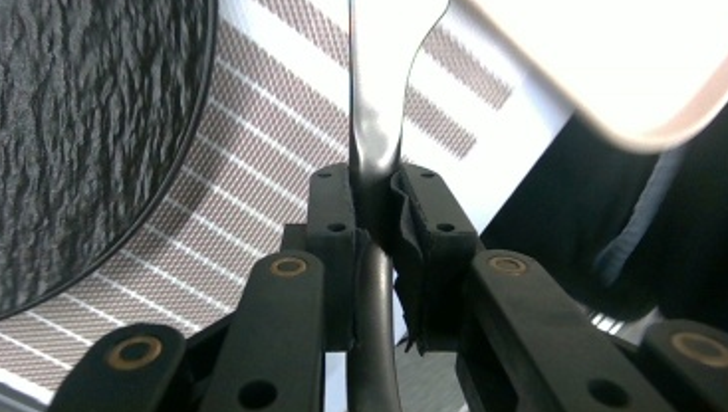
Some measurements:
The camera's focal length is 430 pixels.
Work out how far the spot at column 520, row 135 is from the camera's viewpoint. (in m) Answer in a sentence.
The camera is separated from the spot at column 520, row 135 by 0.181 m.

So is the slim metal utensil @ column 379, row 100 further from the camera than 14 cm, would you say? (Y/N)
N.

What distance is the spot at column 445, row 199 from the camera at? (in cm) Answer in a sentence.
The spot at column 445, row 199 lies at roughly 9.1 cm from the camera.

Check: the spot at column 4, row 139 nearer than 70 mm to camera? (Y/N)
N.

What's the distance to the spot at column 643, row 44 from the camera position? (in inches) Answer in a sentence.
The spot at column 643, row 44 has a depth from the camera of 7.1 in.

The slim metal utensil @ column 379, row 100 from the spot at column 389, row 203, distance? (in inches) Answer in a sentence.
Measured point to point, the slim metal utensil @ column 379, row 100 and the spot at column 389, row 203 are 0.9 in apart.

